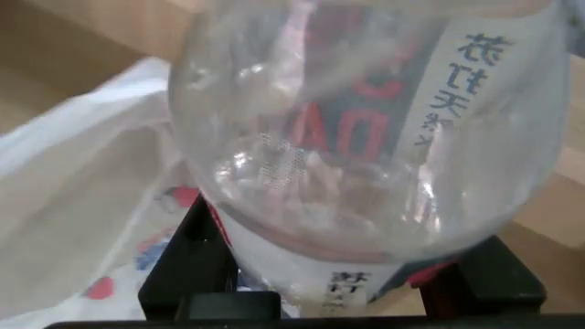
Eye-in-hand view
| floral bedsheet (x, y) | not in this picture |
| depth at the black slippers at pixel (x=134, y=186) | not in this picture |
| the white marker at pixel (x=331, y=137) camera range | not in frame |
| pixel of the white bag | (x=81, y=210) |
